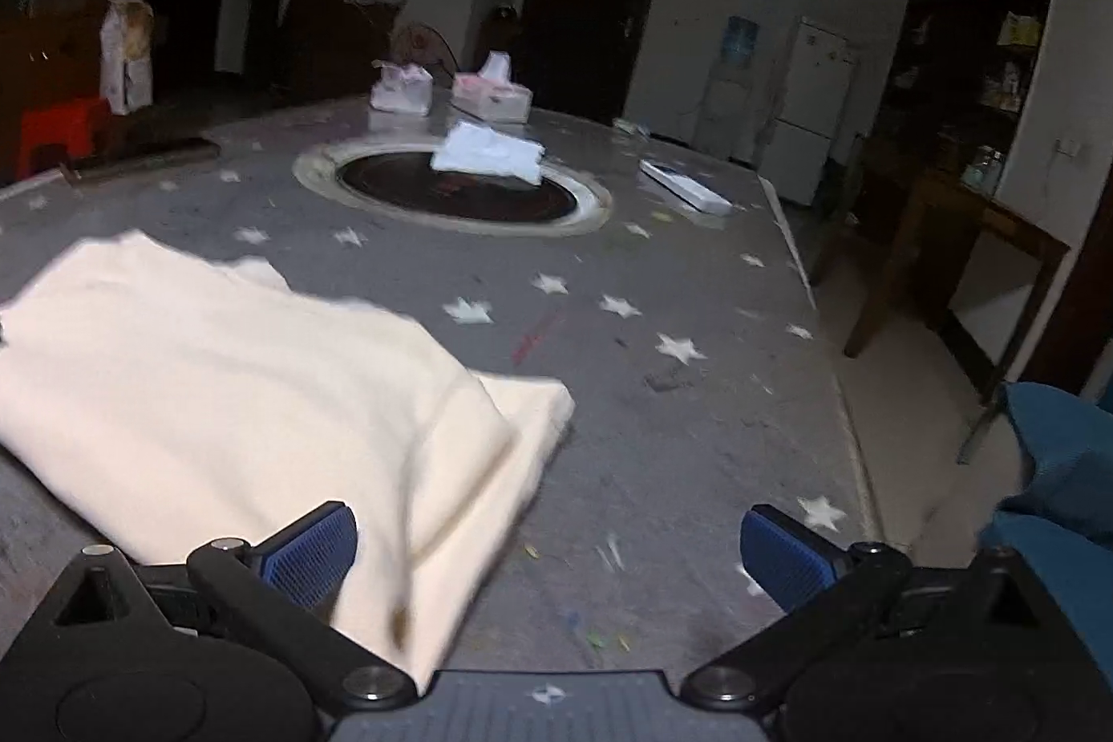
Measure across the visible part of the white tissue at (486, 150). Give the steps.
Real span ~ 11.6 cm
Edges: (442, 145), (540, 158)
Span in pixels = sqrt((540 - 442)**2 + (158 - 145)**2) = 99 px
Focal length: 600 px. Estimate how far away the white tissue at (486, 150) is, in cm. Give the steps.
Depth = focal length * real span / span in pixels = 600 * 11.6 / 99 = 70.3 cm
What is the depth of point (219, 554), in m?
0.08
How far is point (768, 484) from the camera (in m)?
0.26
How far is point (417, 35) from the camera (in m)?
3.81
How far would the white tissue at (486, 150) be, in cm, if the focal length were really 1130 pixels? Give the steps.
Depth = focal length * real span / span in pixels = 1130 * 11.6 / 99 = 132.4 cm
